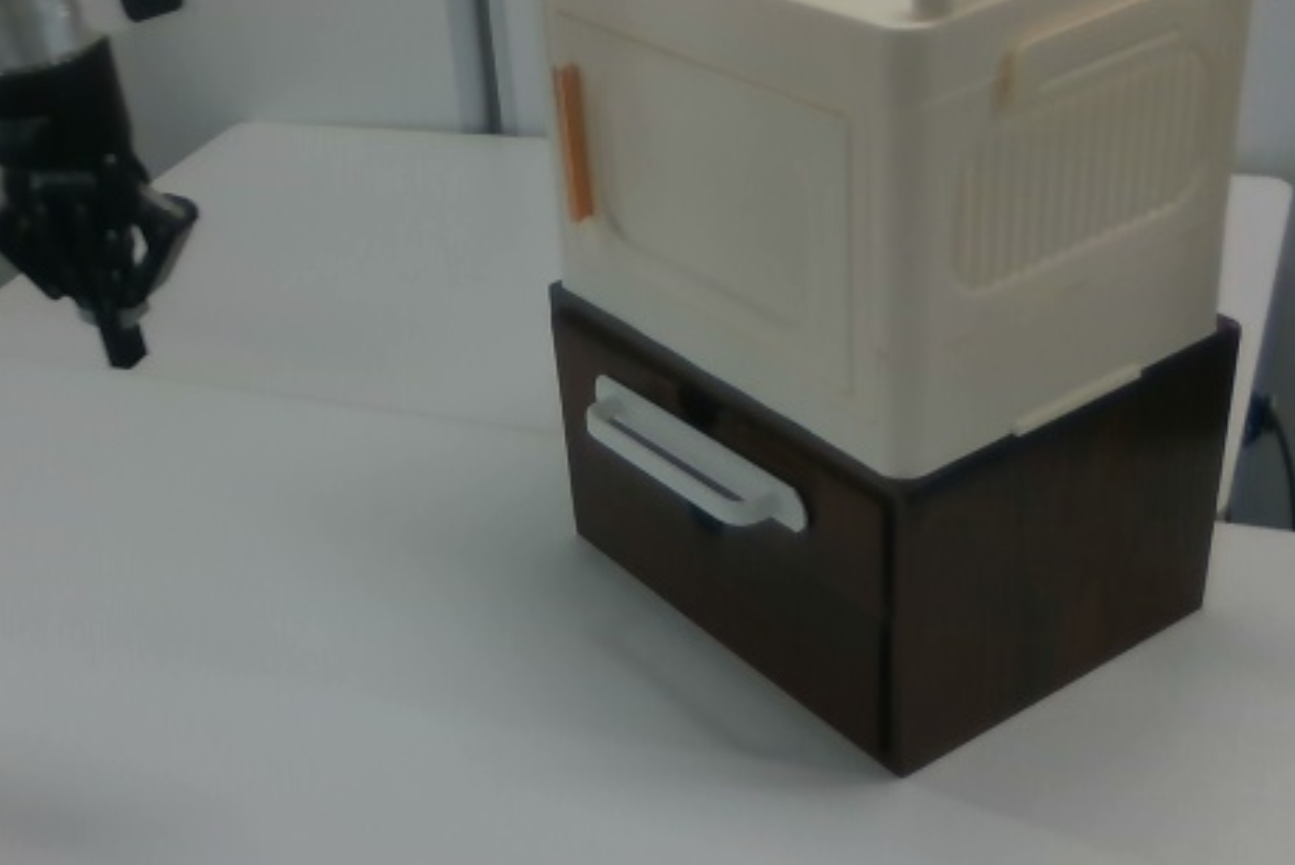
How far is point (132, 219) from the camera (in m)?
0.903
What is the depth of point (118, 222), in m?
0.894
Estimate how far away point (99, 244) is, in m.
0.899
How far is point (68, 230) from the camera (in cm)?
90.9
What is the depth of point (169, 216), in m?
0.881
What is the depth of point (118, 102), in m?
0.874
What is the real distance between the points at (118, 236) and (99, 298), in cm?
4.5
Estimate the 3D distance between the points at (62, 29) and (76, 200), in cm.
9.3
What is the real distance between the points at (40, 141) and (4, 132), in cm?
2.0
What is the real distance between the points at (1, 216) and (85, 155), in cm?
9.2
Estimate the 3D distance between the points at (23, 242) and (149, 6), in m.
0.157
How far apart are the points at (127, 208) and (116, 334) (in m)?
0.080
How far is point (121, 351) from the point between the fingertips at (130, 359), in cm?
1.6
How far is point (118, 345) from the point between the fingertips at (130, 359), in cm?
1.8
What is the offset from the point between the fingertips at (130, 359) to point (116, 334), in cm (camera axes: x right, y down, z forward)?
-0.4, -1.2, -2.1
